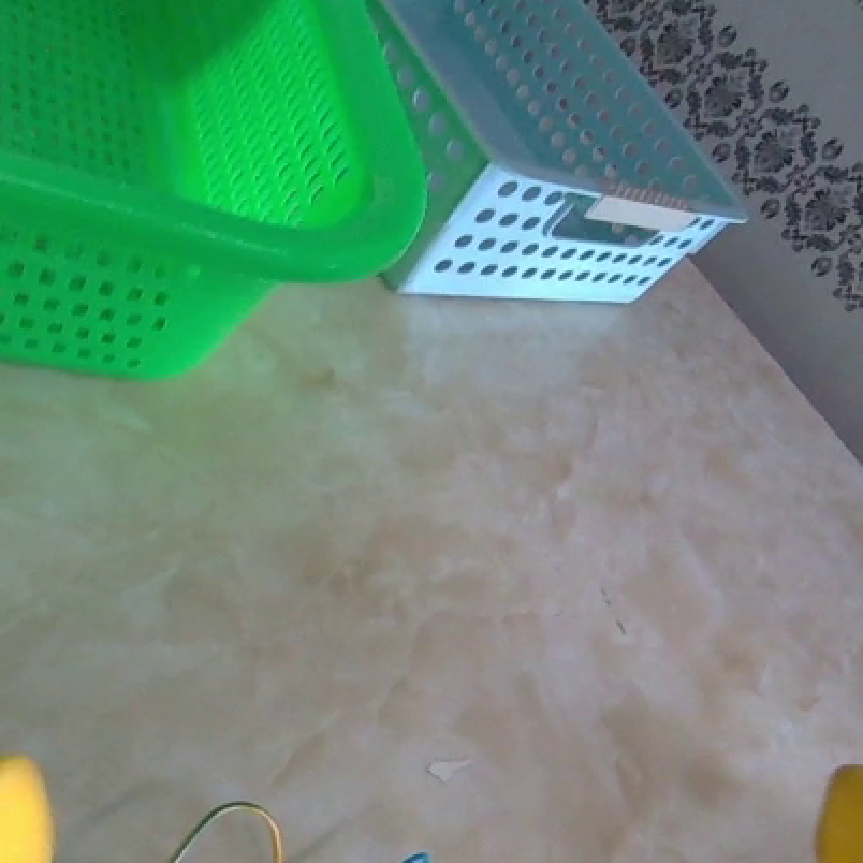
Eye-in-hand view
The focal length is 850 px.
### In photo terms, if a rope tied to the green basket at (37,168) is pulled rightwards, does the green basket at (37,168) move away from the centre or toward the centre?
Toward the centre.

### To centre the green basket at (37,168) by extending the frame, which side should I extend, right or left?
Left.

